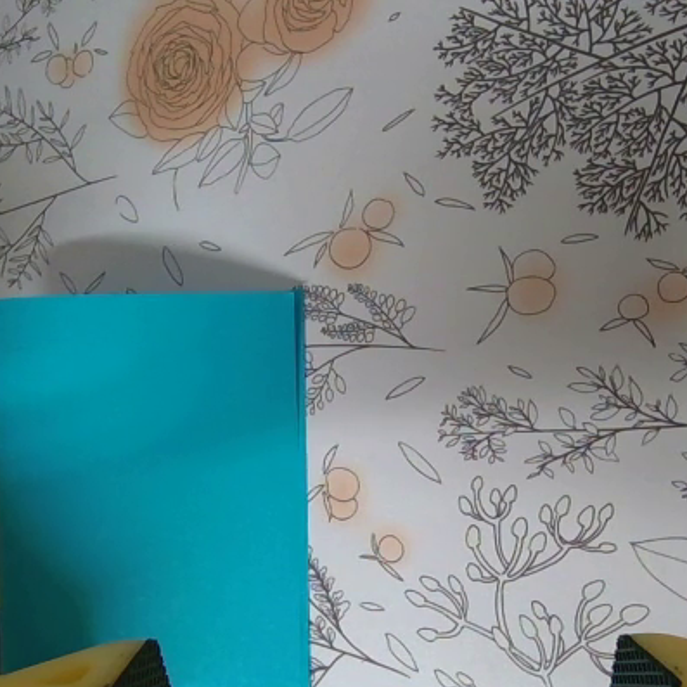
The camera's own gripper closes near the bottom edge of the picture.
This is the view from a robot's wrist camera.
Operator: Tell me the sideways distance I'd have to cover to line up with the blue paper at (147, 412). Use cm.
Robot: left by 6.2
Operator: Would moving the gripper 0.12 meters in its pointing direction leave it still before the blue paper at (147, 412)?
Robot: No.
